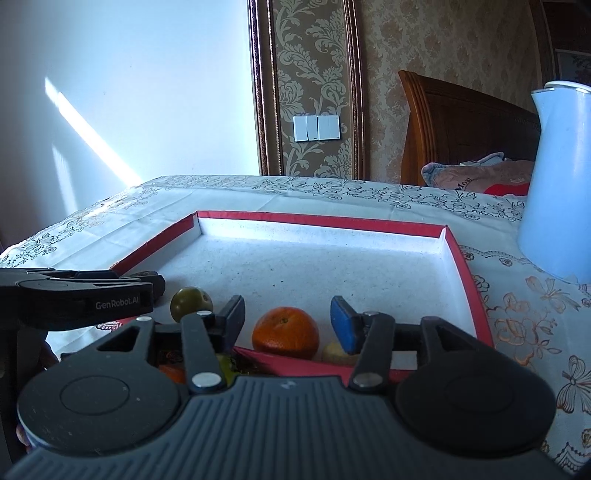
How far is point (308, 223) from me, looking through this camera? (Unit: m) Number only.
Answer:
0.316
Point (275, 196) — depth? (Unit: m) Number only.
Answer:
0.497
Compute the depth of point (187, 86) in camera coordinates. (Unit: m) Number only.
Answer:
0.787
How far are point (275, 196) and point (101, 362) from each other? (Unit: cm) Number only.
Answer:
45.6
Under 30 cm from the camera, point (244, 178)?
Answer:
no
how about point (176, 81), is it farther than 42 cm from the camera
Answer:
yes
